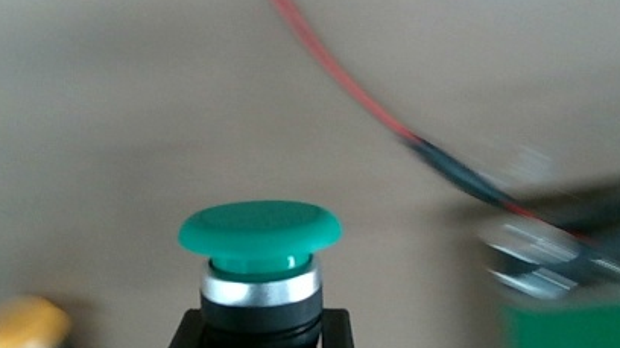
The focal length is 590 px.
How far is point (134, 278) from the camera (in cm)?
32.0
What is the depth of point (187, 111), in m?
0.290
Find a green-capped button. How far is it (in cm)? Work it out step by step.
Position in the image: (254, 239)
Edge pixels: (180, 239), (338, 239)
Size in the image = 338 - 180 = 158 px
True size ~ 3.6 cm
Distance = focal length * true size / size in the image = 590 * 3.6 / 158 = 13.4 cm
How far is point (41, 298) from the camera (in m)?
0.327
